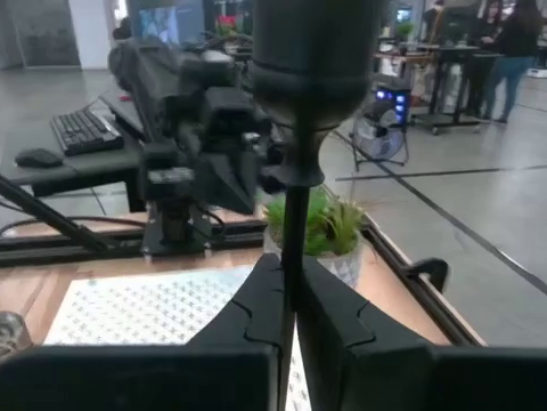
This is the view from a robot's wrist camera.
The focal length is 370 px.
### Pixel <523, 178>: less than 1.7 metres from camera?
nope

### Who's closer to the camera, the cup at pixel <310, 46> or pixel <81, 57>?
the cup at pixel <310, 46>

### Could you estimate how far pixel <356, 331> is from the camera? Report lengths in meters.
~0.06 metres

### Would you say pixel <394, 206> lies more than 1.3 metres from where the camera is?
yep

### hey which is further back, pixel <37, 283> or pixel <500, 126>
pixel <500, 126>

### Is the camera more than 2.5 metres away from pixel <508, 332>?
nope

